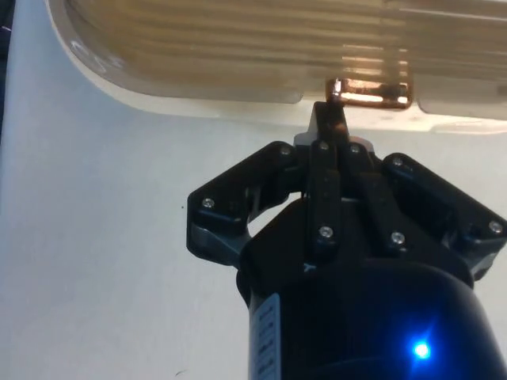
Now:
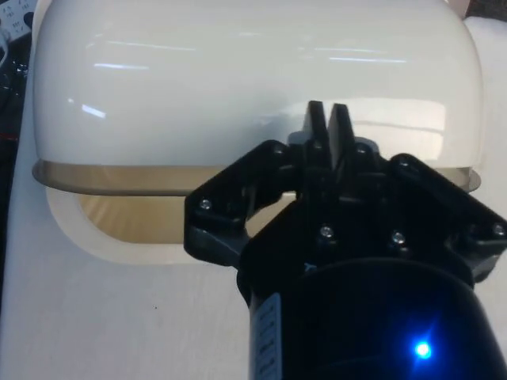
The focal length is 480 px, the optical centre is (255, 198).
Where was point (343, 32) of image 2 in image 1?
out of view
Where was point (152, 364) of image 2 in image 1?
[173, 274]
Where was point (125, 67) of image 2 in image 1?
out of view
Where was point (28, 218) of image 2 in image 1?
[28, 81]
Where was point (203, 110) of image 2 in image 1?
out of view
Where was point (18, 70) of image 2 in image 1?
out of view
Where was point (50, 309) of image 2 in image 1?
[55, 199]
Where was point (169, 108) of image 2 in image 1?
out of view
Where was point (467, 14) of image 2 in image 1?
out of view
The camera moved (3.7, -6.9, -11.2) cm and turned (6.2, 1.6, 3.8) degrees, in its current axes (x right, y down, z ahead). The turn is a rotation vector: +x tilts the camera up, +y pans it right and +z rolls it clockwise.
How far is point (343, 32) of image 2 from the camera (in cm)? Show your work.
In image 1: out of view, so can't triangulate
Depth ~ 30.7 cm
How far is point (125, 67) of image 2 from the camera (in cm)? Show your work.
In image 1: out of view, so can't triangulate
Depth ~ 28.9 cm
